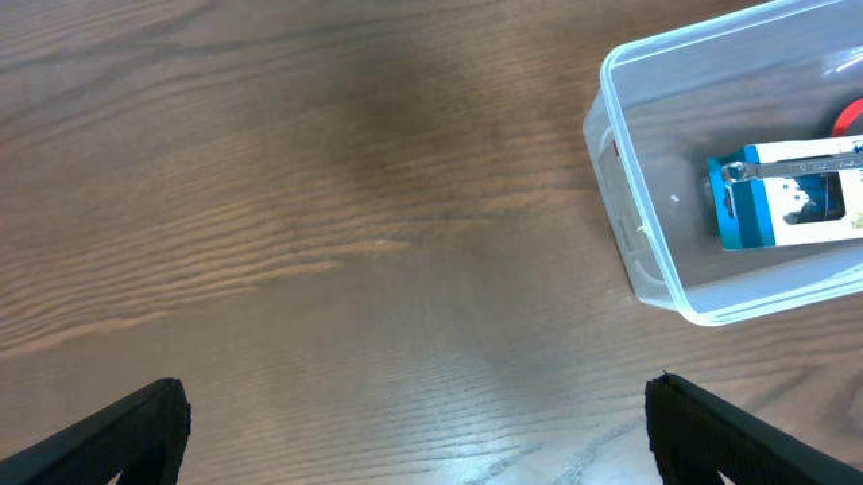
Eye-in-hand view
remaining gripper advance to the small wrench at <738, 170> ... 0.25 m
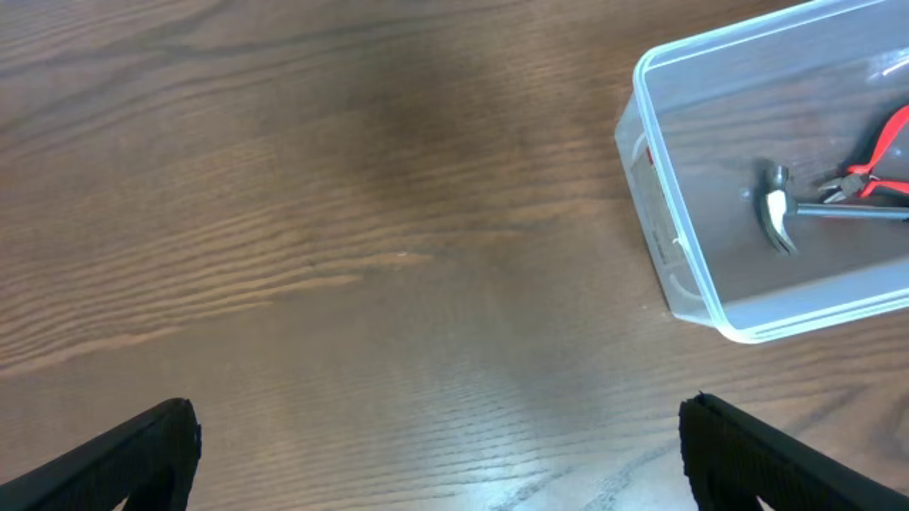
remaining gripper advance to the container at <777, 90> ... 0.32 m
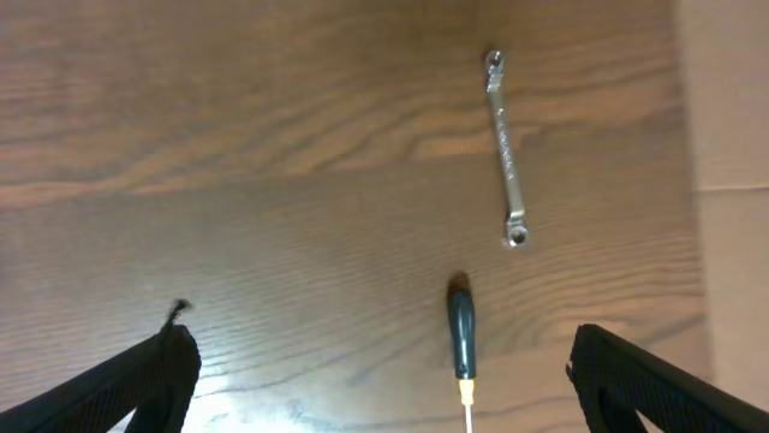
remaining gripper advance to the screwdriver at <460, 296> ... 0.19 m
